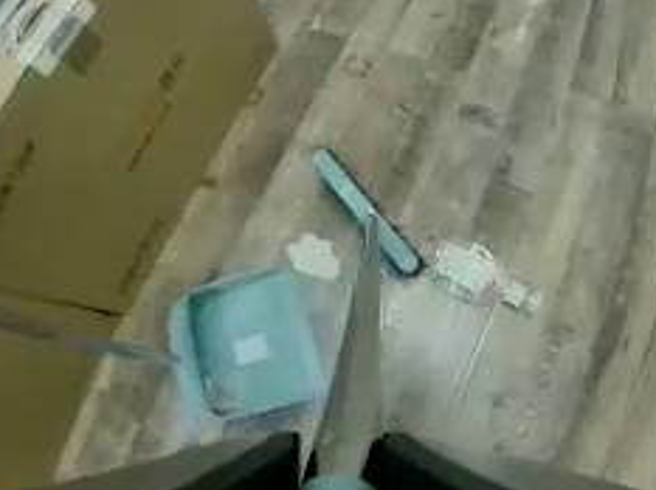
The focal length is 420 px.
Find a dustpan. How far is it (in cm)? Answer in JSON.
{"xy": [249, 350], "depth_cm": 72.3}
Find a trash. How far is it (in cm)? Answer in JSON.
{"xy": [477, 274], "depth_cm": 71.0}
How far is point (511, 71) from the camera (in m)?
0.82
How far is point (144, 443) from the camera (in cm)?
69.9
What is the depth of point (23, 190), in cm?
48.3
